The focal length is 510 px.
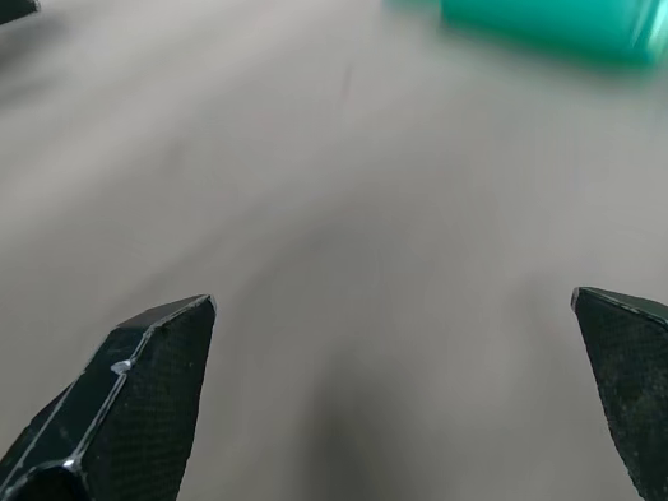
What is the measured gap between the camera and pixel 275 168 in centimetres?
18.0

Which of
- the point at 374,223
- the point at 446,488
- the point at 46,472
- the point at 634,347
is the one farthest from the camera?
the point at 374,223

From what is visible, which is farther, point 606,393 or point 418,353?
point 418,353

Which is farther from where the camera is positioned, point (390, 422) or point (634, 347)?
point (390, 422)

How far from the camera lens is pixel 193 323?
9.0 centimetres

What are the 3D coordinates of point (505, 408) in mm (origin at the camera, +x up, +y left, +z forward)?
(-34, -37, 106)

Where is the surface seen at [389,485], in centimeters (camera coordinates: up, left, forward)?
(-4.9, -1.2, 10.4)

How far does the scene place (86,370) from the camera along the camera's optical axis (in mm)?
67

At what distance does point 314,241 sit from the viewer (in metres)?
0.152

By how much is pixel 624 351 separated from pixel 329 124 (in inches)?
5.37

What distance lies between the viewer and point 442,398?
11.3 centimetres

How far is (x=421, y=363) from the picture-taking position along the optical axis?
120mm

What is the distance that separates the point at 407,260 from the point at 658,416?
0.253ft

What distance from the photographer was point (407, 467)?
0.106 meters

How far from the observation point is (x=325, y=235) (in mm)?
154

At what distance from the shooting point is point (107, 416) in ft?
0.202

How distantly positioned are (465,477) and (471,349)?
0.029 m

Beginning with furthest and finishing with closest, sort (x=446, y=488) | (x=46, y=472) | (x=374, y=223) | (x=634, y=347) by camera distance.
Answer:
(x=374, y=223) → (x=446, y=488) → (x=634, y=347) → (x=46, y=472)

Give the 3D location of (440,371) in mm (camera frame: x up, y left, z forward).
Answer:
(-29, -25, 118)

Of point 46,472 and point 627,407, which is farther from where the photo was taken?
point 627,407

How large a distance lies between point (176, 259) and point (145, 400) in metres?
0.092

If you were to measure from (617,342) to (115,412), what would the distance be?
0.258 feet

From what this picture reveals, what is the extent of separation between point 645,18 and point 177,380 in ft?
0.612
